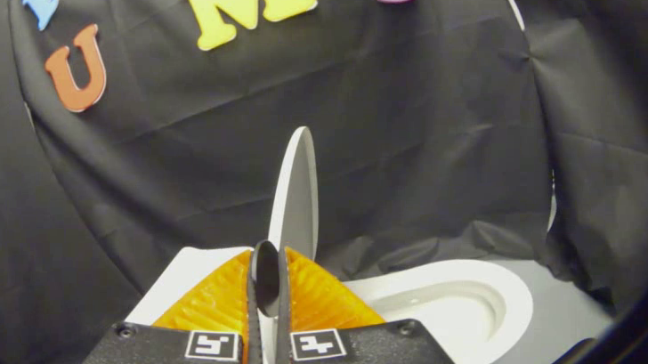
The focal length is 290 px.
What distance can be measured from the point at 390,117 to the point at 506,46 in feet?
1.768

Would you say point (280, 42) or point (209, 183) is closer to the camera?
point (280, 42)

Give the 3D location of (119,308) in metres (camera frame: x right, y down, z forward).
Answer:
(-0.935, 0.783, 1.011)

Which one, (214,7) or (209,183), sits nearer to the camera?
(214,7)

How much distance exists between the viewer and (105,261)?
1001mm

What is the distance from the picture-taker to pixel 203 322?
0.085 m

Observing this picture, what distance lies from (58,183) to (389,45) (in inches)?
55.62

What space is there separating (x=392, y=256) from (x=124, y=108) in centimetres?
128.0

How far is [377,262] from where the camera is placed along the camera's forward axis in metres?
1.231

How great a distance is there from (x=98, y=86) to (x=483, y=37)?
136.4 centimetres

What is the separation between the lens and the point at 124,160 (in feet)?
2.918

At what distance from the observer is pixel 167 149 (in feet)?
2.926

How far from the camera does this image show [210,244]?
3.716ft

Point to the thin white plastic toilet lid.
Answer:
(297,189)

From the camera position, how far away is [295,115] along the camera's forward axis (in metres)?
0.881

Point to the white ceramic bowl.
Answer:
[450, 306]

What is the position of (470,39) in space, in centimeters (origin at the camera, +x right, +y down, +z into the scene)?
(52.2, -50.4, 75.2)

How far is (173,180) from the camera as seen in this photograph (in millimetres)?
956

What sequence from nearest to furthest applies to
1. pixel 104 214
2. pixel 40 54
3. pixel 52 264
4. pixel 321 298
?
pixel 321 298, pixel 40 54, pixel 52 264, pixel 104 214
